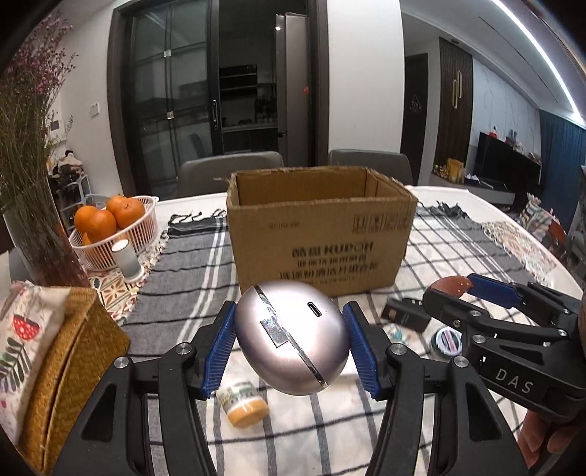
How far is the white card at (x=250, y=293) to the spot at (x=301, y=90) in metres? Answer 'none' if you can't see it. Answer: none
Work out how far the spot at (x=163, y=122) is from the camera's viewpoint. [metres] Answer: Approximately 1.246 metres
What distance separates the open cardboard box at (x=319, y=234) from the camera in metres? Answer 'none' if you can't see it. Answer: Approximately 0.244 metres
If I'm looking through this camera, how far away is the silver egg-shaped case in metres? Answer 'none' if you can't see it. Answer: Approximately 0.090 metres
